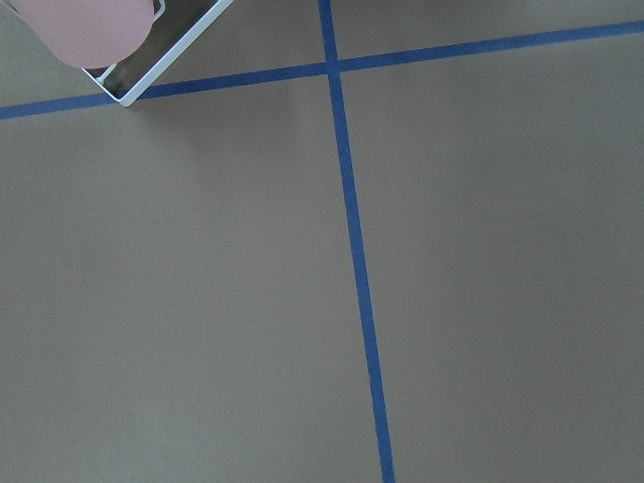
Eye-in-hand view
**depth of the spot at pixel column 433, row 403
No need to be exact.**
15 inches

**depth of the spot at pixel column 56, row 185
No need to be exact.**
15 inches

**depth of the spot at pixel column 465, row 138
No need to be exact.**
15 inches

**depth of the spot at pixel column 467, row 329
No need to be exact.**
15 inches

**depth of the spot at pixel column 586, row 151
No need to be exact.**
15 inches

